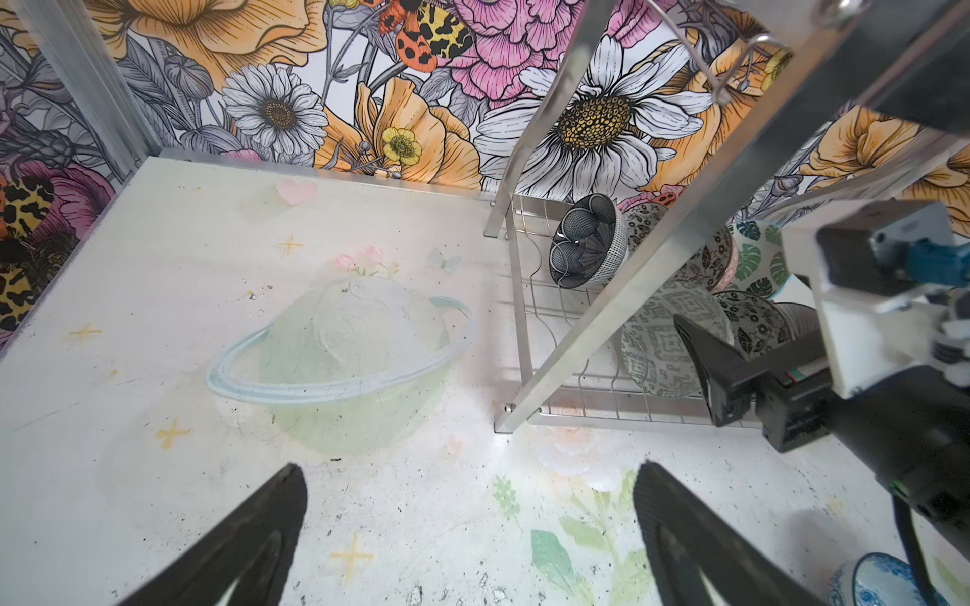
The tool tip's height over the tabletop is 254 mm.
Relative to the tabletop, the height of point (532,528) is 0 mm.
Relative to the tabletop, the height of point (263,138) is 17 mm.
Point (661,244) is 268 mm above the tabletop.
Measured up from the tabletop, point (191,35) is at 133 mm.
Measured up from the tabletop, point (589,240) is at 68 mm.
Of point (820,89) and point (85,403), point (820,89) is higher.
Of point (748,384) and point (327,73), point (327,73) is lower.
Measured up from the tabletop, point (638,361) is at 32 mm.
